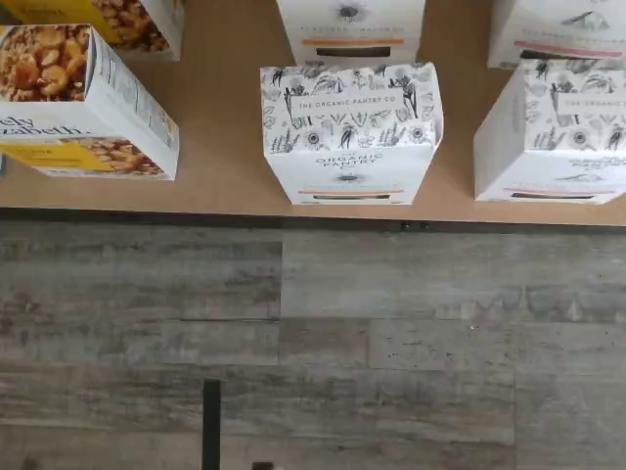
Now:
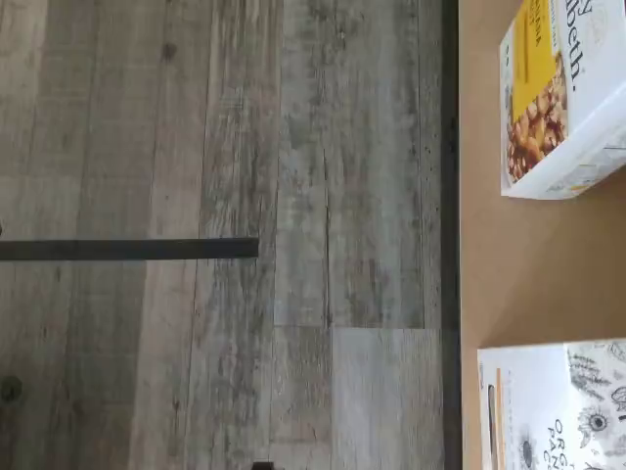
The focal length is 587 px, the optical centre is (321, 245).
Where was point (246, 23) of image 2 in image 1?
out of view
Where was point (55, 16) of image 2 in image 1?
out of view
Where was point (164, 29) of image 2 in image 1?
out of view
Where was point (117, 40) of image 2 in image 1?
out of view
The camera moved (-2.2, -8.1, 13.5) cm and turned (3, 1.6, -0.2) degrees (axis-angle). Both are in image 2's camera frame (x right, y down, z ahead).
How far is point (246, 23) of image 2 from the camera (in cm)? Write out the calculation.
In image 1: out of view, so can't triangulate
Depth ≈ 60.3 cm
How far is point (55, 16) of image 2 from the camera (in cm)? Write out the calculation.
In image 1: out of view, so can't triangulate
Depth ≈ 61.8 cm
